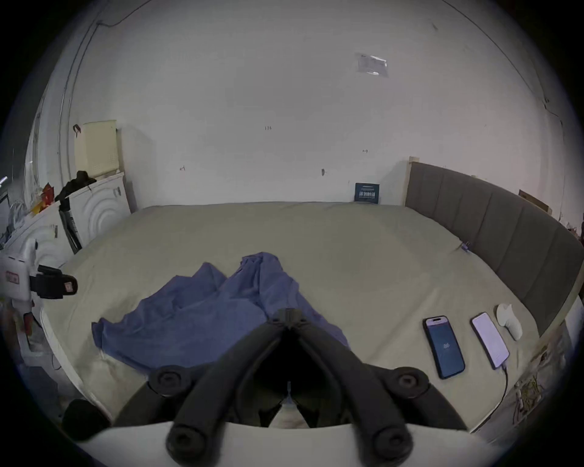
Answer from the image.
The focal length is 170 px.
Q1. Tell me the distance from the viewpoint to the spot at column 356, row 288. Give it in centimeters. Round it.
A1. About 39 centimeters.

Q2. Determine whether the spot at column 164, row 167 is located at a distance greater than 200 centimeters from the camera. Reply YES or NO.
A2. NO

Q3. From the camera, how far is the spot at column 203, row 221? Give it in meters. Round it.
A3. It's roughly 0.78 meters from the lens.

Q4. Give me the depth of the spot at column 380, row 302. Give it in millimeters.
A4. I'd say 344 millimeters.

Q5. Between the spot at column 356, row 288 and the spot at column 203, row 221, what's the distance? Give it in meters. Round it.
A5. ~0.75 meters

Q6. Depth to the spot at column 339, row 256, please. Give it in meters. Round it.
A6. Estimated at 0.51 meters.

